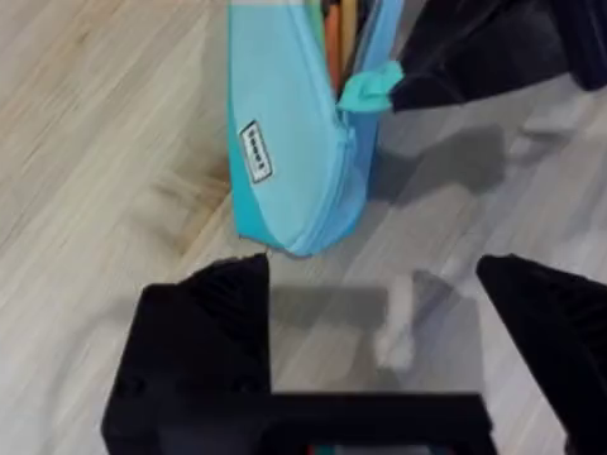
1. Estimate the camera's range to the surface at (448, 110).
327 mm
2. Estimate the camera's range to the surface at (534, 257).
311 mm
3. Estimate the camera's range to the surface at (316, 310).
287 mm
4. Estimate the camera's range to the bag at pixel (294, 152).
237 mm
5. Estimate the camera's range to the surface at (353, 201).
249 mm
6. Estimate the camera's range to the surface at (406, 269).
299 mm
